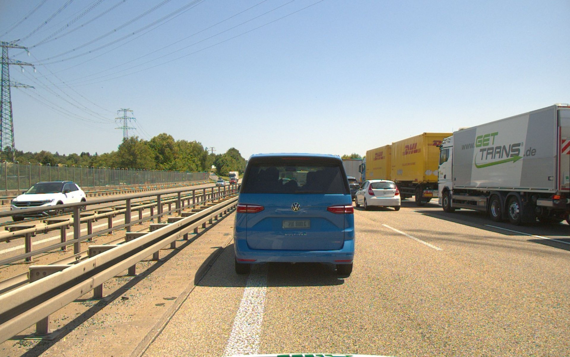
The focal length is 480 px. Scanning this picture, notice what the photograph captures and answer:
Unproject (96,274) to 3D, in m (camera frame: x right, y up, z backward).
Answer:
(-1.89, -0.92, -4.69)

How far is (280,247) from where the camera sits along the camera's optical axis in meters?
7.02

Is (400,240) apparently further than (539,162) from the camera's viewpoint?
No

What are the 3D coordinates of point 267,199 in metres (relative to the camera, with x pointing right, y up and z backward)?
(-0.33, -0.34, -7.02)

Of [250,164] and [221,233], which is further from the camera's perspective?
[221,233]

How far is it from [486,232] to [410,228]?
88.6 inches

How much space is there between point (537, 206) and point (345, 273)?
10980 mm

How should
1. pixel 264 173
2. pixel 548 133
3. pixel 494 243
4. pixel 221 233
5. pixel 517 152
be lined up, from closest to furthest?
1. pixel 264 173
2. pixel 494 243
3. pixel 221 233
4. pixel 548 133
5. pixel 517 152

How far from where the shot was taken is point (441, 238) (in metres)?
12.6

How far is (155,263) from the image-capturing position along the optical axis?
7973 millimetres

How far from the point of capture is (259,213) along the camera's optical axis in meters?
7.00

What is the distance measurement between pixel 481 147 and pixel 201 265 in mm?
14860

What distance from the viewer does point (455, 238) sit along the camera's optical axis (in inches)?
493

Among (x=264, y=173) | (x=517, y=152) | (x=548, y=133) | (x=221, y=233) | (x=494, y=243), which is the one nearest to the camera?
(x=264, y=173)

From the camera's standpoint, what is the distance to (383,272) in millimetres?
7910

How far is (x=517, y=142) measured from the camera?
54.0 ft

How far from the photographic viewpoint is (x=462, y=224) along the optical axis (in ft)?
54.9

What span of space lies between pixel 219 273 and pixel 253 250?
3.44 ft

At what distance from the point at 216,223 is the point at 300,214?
27.5 feet

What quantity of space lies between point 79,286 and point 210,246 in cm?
591

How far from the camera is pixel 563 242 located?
12020 mm

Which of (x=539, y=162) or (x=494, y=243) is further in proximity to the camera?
(x=539, y=162)

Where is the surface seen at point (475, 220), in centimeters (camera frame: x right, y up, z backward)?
(702, -162, -1810)
